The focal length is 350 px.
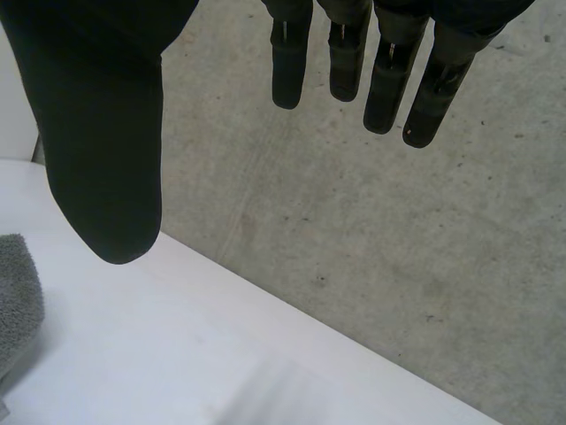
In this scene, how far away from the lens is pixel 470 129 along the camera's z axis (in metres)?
0.58

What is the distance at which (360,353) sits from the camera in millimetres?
615

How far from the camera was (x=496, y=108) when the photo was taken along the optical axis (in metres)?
0.56

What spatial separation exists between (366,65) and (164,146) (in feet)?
1.47

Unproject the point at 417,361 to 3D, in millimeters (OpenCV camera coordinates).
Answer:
(249, 274, 625)

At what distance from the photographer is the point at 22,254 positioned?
0.33 metres

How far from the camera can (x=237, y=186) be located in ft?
2.35

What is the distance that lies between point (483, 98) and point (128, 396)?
647 mm

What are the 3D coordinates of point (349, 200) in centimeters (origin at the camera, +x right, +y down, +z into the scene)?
(13.0, -1.7, 64.8)

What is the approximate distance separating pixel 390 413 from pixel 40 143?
96.5 centimetres

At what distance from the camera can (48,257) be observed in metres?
0.51

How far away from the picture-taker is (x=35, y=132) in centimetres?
84.9

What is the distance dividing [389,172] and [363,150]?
0.197ft

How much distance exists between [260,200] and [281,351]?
29.9 centimetres

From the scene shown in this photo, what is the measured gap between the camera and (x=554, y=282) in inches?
21.80

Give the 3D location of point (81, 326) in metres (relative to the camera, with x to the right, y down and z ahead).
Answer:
(-0.227, 0.134, 0.396)

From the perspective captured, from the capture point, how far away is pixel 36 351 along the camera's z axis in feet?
1.11

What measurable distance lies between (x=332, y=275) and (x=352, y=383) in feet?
0.66
